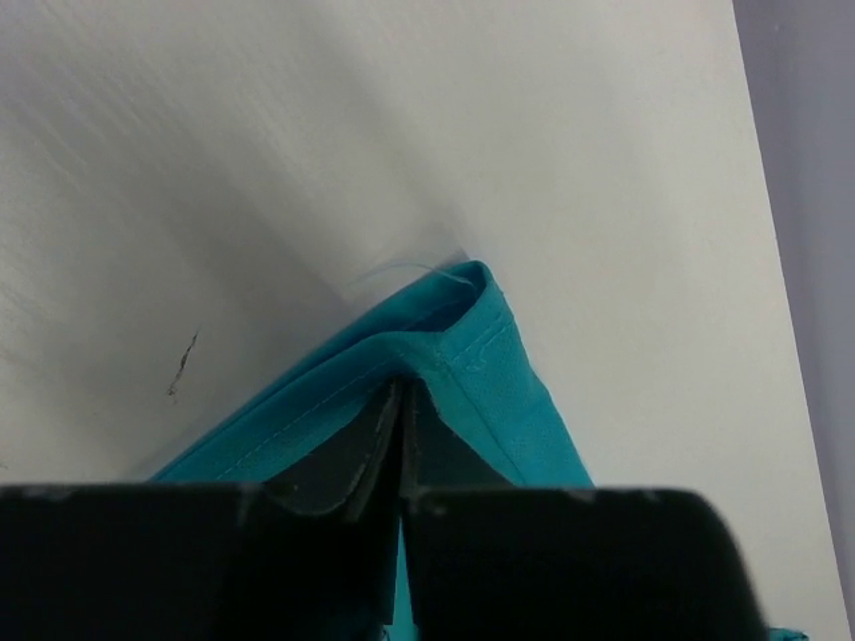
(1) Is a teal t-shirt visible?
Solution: Yes
